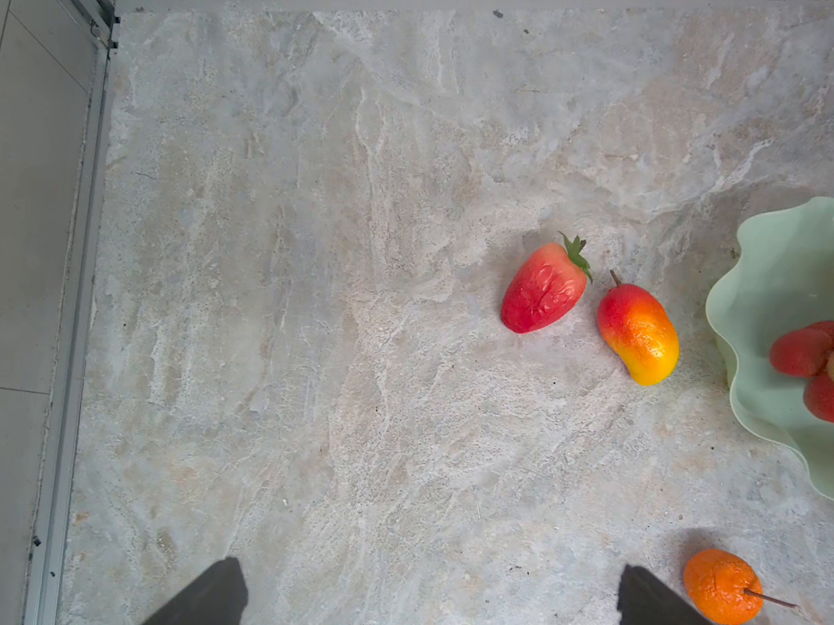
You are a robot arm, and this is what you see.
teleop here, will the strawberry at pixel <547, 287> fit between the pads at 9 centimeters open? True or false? true
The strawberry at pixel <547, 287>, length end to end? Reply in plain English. It measures roughly 9.6 centimeters.
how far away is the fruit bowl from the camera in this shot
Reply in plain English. About 36.8 centimeters.
